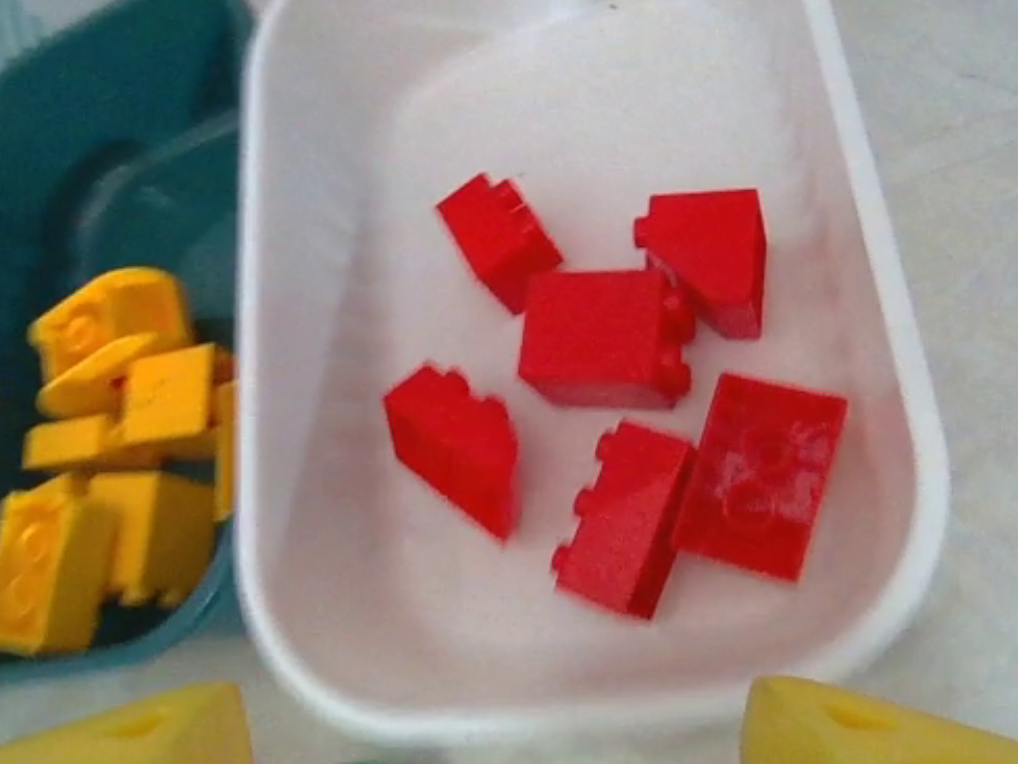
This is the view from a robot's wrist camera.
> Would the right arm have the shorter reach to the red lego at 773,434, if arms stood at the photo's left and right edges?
yes
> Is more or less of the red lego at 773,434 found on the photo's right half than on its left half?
more
